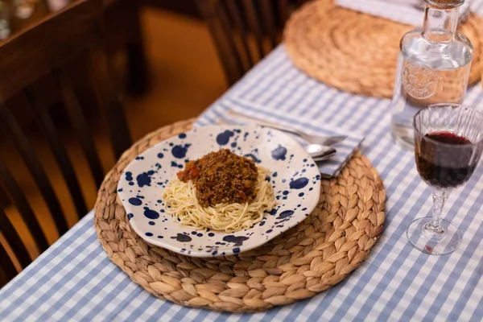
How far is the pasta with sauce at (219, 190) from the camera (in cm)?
98.5
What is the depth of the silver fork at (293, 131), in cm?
115.4
